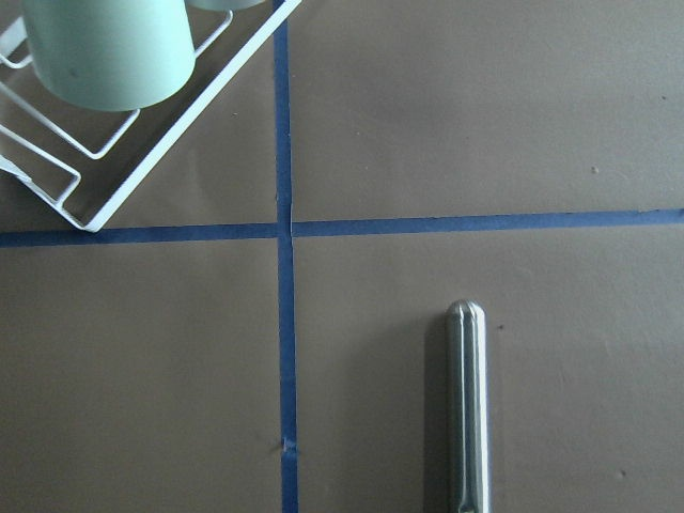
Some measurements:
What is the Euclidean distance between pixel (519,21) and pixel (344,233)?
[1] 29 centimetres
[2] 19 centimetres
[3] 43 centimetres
[2]

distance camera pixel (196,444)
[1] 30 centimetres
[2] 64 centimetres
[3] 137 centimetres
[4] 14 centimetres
[1]

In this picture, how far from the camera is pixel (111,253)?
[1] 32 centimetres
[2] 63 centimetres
[1]

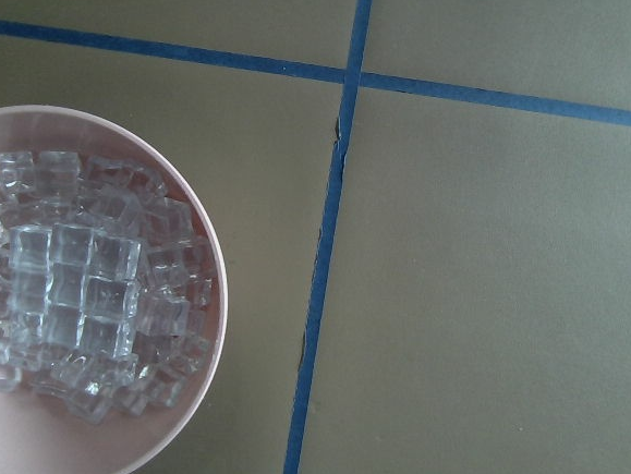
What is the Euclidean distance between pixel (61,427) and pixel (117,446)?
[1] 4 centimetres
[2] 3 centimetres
[1]

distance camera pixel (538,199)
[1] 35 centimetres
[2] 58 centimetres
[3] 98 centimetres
[1]

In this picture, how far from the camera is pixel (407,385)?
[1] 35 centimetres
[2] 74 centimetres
[1]

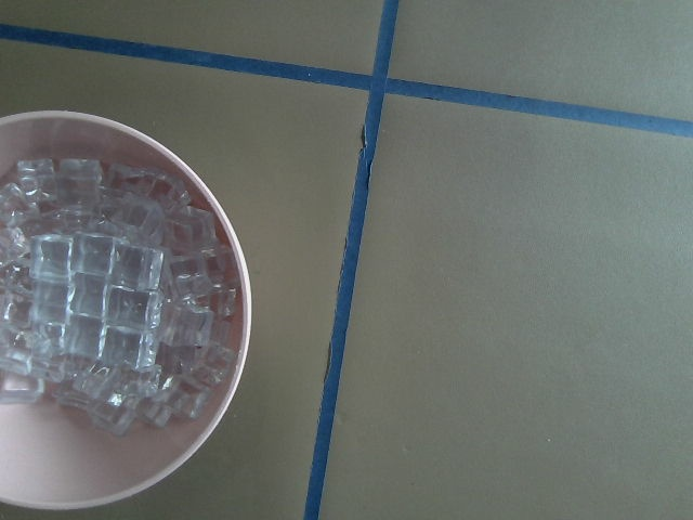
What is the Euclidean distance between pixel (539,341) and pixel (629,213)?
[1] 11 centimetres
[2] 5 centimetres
[1]

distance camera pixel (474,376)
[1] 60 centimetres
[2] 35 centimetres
[2]

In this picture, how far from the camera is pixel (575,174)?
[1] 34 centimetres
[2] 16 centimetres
[1]

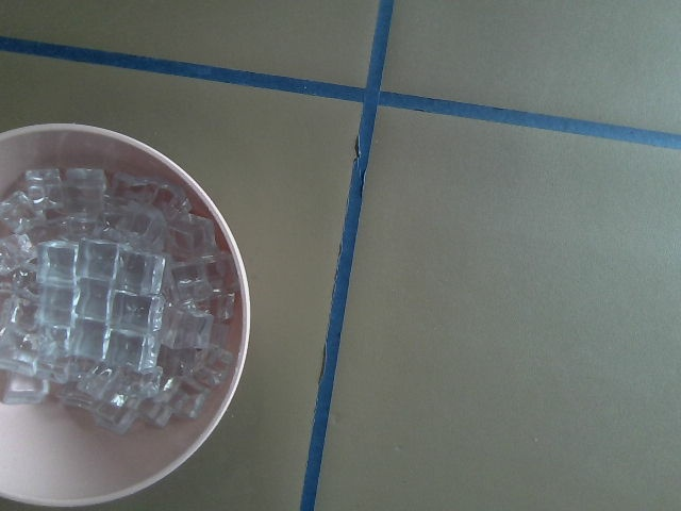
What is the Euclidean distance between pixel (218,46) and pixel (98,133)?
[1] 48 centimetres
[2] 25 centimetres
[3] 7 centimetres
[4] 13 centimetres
[4]

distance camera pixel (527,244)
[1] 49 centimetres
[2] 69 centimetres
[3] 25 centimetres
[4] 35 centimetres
[4]

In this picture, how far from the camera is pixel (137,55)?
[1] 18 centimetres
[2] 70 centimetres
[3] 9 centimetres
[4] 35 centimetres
[4]

